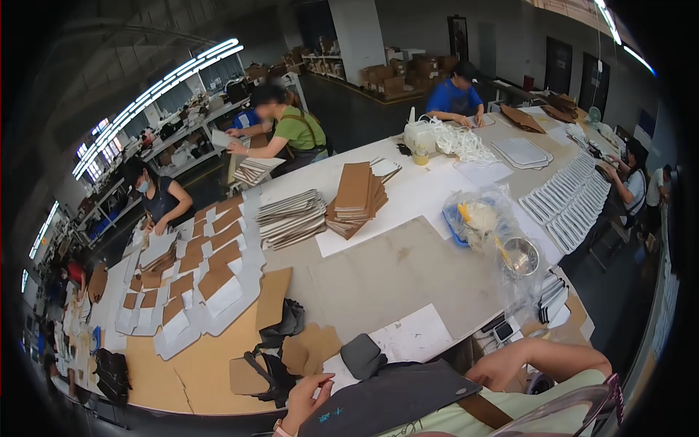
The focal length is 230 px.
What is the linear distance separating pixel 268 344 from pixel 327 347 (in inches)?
8.67

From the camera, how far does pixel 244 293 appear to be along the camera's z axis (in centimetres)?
85.9

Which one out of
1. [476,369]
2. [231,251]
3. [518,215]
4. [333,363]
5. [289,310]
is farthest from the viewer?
[231,251]

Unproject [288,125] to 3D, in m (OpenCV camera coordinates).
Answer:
(-0.341, -0.605, 1.261)

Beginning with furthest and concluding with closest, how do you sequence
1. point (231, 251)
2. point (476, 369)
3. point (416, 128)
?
point (416, 128) → point (231, 251) → point (476, 369)

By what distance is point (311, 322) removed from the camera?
0.74 m

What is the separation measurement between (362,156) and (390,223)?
0.57 metres

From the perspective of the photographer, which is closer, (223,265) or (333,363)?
(333,363)

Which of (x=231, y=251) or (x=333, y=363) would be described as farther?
(x=231, y=251)

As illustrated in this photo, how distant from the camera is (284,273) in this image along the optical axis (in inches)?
33.93

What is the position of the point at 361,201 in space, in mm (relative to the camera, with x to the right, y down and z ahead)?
(68, -87, 863)

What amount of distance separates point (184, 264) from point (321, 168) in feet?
3.35

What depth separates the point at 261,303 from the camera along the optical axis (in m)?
0.78

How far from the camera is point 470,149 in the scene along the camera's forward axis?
1117 mm

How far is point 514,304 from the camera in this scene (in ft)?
1.82

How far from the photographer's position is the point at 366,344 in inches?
25.26

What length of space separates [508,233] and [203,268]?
143.6cm

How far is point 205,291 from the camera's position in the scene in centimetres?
89.3

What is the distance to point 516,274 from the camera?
552 mm

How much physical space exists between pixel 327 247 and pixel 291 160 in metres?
0.80

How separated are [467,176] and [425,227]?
1.467 ft

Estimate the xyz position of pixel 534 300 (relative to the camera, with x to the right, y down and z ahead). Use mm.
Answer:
(648, 261, 518)

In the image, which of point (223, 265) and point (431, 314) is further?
point (223, 265)
